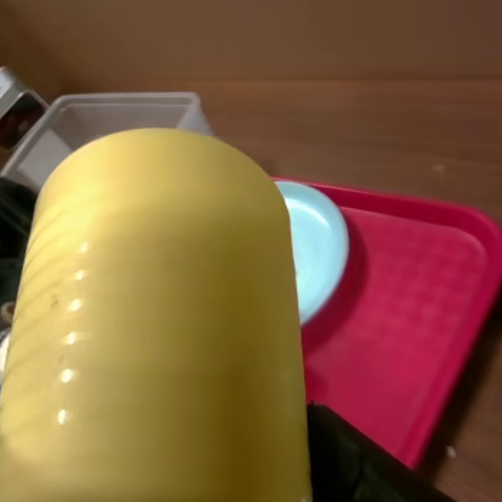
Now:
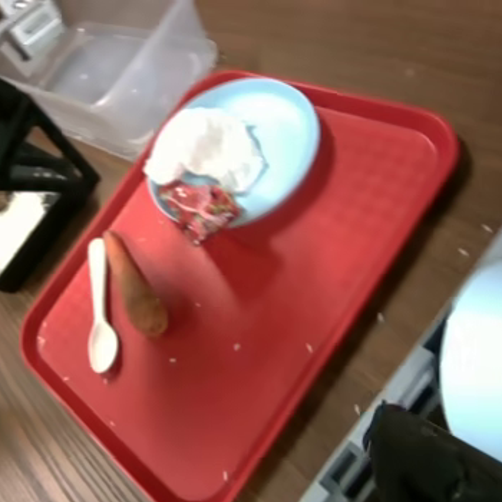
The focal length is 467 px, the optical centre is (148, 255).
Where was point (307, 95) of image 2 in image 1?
[330, 196]
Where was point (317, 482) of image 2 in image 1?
out of view
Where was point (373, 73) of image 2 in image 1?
[398, 169]
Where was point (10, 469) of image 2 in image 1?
out of view
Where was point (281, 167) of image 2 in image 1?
[311, 274]
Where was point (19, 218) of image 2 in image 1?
hidden
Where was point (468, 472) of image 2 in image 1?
on the gripper
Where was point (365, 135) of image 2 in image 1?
[398, 235]
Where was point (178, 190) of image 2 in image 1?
hidden
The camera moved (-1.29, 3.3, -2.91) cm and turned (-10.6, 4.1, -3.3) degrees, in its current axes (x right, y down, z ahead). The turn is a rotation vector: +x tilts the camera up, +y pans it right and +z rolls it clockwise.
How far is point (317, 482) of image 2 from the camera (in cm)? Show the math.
Same point in image 1: out of view, so can't triangulate
Depth ≈ 25.3 cm
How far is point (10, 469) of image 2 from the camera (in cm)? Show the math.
Same point in image 1: out of view, so can't triangulate
Depth ≈ 47.6 cm
